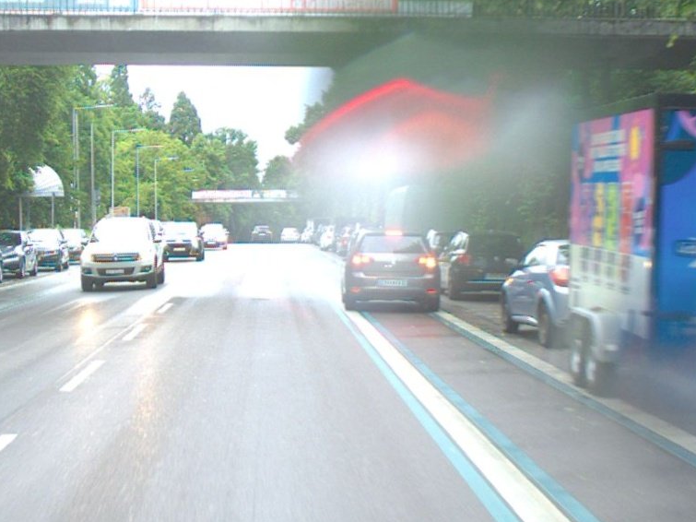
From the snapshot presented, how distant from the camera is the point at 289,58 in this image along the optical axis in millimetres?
30666

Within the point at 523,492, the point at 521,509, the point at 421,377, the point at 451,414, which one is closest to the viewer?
the point at 521,509

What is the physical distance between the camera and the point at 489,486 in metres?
8.88

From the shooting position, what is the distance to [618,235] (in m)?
14.2

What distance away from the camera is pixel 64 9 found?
1128 inches

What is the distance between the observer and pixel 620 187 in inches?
558

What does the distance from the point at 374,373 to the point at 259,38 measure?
1457cm

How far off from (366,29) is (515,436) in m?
18.5

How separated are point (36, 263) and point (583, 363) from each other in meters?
36.2

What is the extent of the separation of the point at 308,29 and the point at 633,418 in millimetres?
17845

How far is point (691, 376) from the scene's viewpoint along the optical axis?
12885 mm

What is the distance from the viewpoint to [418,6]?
33771mm

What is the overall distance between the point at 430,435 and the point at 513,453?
852mm

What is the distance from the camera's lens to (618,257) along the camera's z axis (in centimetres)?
1429

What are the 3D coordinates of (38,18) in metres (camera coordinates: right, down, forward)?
(-7.02, -5.23, 33.36)

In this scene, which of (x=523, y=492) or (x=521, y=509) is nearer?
(x=521, y=509)

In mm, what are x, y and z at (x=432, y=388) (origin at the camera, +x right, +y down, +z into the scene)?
(803, 1150, 14198)

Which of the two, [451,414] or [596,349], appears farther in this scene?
[596,349]

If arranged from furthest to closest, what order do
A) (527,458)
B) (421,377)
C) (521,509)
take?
(421,377), (527,458), (521,509)

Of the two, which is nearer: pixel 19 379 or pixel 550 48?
pixel 19 379

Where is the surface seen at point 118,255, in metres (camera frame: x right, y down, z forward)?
(-5.50, -0.11, 35.49)

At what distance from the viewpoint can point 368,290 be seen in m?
26.6

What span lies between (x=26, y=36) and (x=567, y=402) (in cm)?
1841
